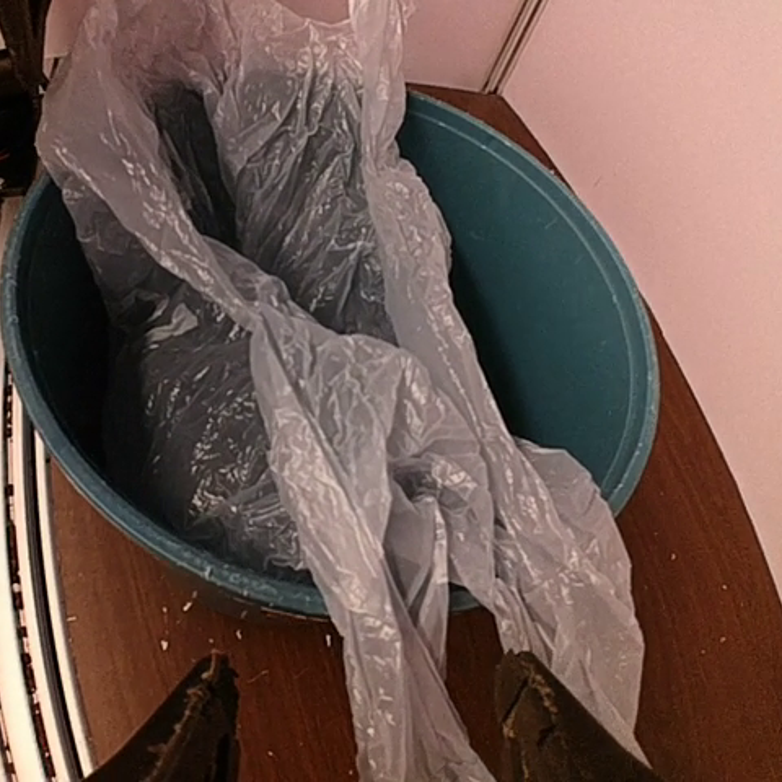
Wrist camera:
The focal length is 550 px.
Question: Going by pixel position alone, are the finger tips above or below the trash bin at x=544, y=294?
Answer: below

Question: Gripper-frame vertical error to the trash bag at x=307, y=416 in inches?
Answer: up: 1.2 inches

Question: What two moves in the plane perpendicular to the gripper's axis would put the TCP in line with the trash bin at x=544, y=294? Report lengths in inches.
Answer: right: 3.5 inches; up: 1.0 inches

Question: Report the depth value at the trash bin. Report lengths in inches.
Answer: 10.3 inches

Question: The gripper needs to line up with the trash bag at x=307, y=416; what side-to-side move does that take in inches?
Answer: left: 0.5 inches

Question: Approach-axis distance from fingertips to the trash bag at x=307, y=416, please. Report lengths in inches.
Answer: 1.9 inches

